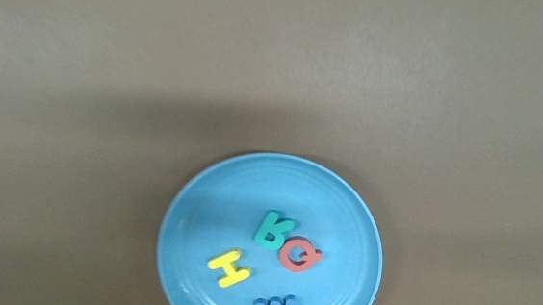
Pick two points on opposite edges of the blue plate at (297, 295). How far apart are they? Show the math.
Real span ≈ 19.5 cm
Opposite edges: (158, 257), (381, 257)
Span in pixels = 381 - 158 = 223 px
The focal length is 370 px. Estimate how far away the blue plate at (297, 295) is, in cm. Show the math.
Distance = focal length × real span / span in pixels = 370 × 19.5 / 223 = 32.4 cm
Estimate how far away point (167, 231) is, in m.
0.325
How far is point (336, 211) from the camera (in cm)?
33.2
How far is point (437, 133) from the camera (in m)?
0.320
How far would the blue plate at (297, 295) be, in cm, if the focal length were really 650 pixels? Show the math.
Distance = focal length × real span / span in pixels = 650 × 19.5 / 223 = 56.8 cm
